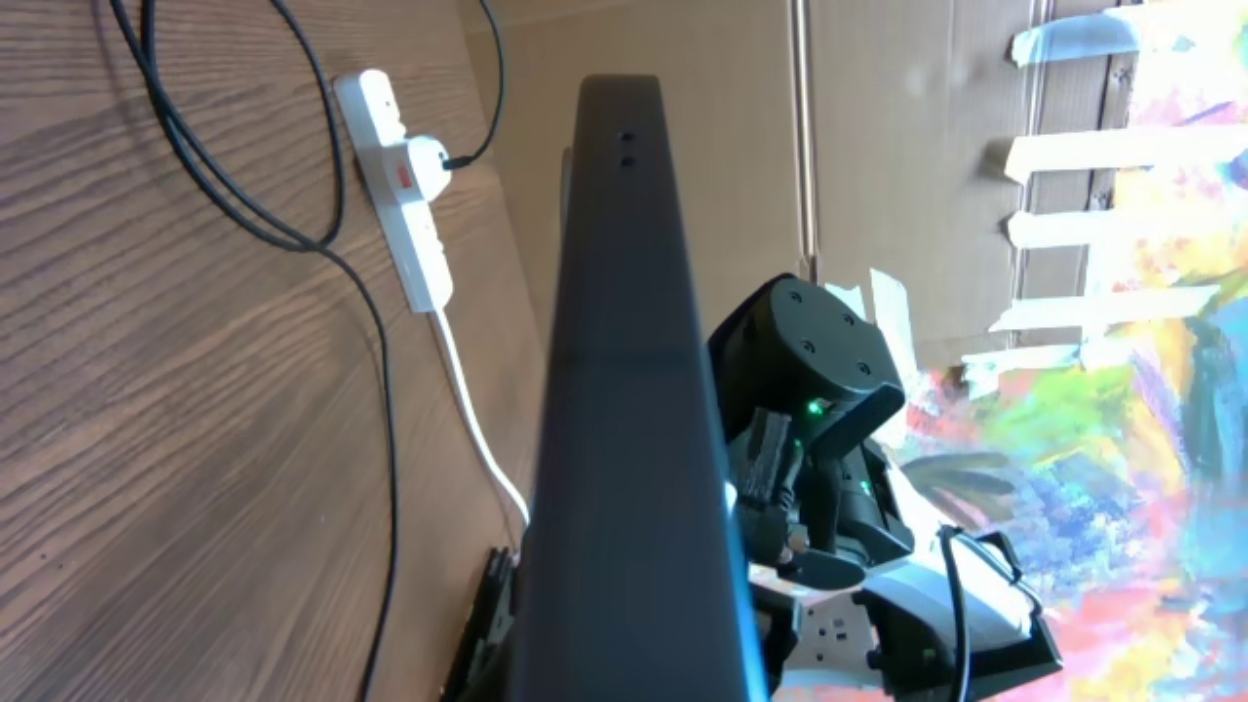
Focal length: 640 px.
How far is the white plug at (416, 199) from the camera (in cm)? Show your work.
Real span ≈ 20.2 cm
Edges: (373, 71), (449, 296)
Apparent span = √((449 − 373)² + (296 − 71)²) = 237 px
Depth = focal length × real span / apparent span = 640 × 20.2 / 237 = 54.5 cm
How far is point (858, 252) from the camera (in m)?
0.949
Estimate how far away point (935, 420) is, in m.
1.088
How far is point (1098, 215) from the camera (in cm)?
91.3
